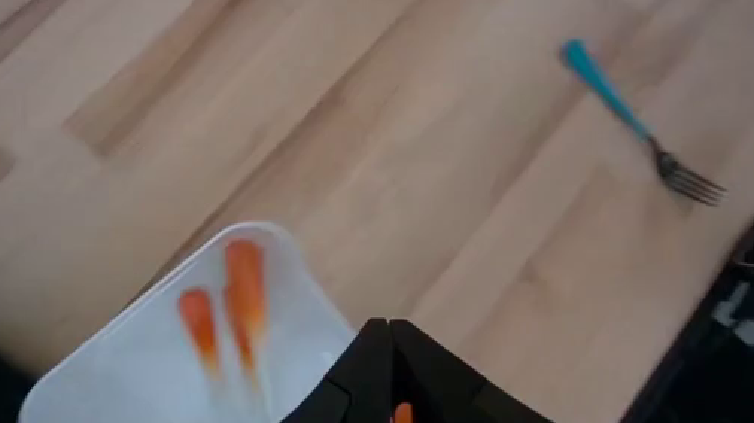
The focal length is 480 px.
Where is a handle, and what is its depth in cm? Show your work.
Location: (580, 61)
Opposite edges: (566, 42), (633, 130)
Apparent span = √((633 − 566)² + (130 − 42)²) = 111 px
True span ≈ 8.9 cm
Depth = focal length × true span / apparent span = 480 × 8.9 / 111 = 38.5 cm
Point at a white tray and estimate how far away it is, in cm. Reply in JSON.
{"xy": [130, 387], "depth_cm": 27.4}
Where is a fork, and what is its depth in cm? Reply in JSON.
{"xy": [686, 182], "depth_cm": 39.4}
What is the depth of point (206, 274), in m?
0.285
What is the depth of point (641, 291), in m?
0.388
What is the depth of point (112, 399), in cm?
27.1
